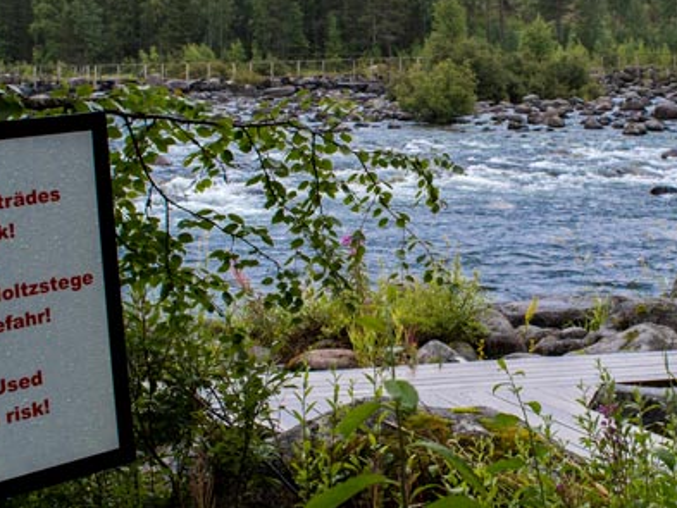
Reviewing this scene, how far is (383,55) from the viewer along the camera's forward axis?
6731 cm

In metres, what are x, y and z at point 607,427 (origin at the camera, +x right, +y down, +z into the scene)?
(0.79, 0.52, 3.32)

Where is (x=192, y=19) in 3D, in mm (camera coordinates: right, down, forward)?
(-7994, -13094, 66007)

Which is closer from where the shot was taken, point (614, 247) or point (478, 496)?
point (478, 496)

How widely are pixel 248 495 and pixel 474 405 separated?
216cm

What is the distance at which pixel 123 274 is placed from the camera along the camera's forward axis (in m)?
3.13

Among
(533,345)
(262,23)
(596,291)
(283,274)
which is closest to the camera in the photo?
(283,274)

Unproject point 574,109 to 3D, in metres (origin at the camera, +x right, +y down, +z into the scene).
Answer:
(8.12, -5.00, 38.83)

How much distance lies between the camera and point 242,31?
70.1 meters

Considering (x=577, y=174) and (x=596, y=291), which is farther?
(x=577, y=174)

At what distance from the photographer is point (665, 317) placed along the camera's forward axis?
8392mm

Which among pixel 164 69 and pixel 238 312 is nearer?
pixel 238 312

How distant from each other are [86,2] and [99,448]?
204 ft

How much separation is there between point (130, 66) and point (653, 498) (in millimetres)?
56850

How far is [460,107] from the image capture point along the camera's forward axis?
119ft

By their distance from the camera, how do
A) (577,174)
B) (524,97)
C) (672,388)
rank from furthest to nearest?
1. (524,97)
2. (577,174)
3. (672,388)

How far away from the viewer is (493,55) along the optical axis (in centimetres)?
4272

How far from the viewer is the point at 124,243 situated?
291 centimetres

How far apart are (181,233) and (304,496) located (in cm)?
111

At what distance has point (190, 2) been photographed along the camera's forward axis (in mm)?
65444

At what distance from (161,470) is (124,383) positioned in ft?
5.83

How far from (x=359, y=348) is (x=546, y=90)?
38.3 metres

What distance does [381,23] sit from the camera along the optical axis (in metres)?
68.8
